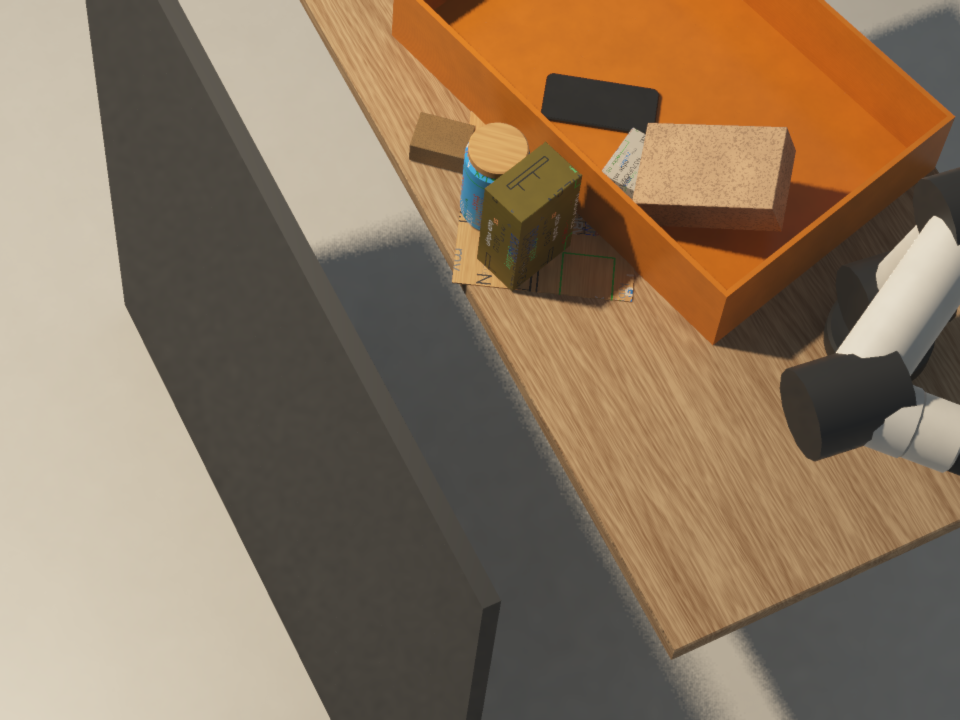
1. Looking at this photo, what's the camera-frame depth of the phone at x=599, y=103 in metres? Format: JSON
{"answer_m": 3.31}
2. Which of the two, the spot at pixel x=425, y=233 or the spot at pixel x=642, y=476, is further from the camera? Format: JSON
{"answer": "spot at pixel x=425, y=233"}
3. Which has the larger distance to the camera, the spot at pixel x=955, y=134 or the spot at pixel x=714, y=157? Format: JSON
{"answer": "spot at pixel x=955, y=134"}
